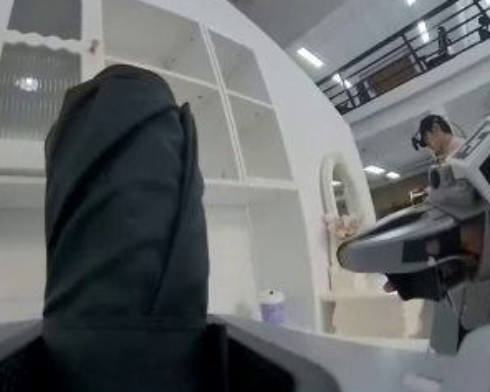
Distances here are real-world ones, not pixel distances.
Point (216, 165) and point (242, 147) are 34.0 cm apart.
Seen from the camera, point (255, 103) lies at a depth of 92.5 cm.
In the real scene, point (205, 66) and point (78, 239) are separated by 88.0 cm, point to point.
